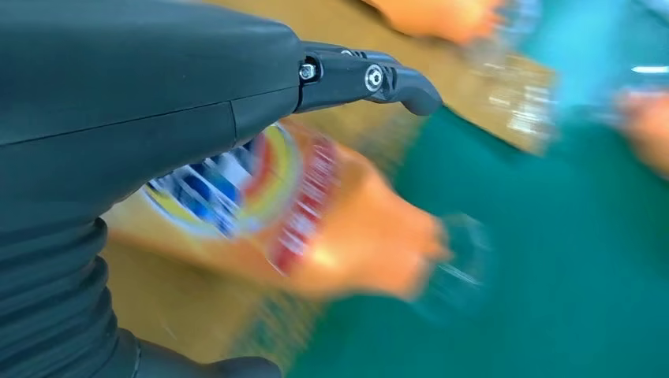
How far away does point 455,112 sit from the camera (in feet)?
0.797

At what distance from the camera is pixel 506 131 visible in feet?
0.794

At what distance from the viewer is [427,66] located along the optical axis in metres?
0.254
